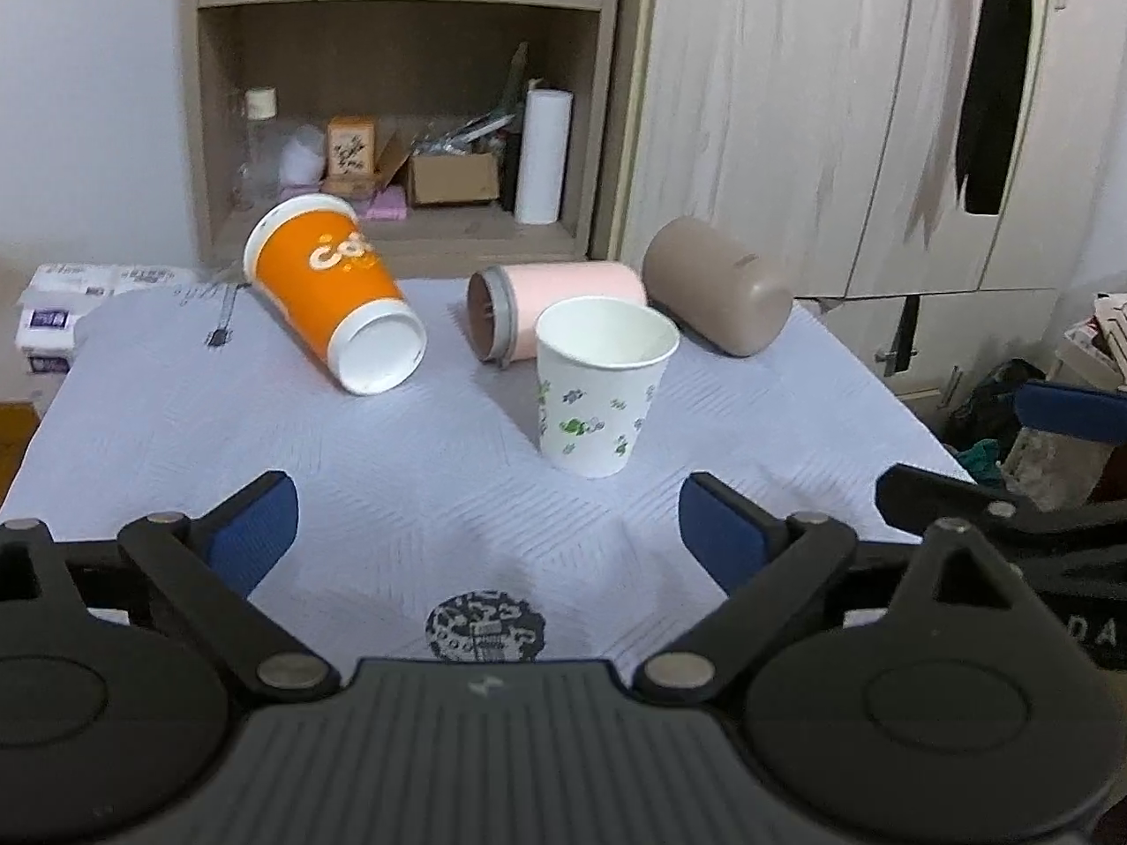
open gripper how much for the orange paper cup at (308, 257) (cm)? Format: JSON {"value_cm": 7.0}
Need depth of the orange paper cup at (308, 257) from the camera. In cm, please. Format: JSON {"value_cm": 41.0}
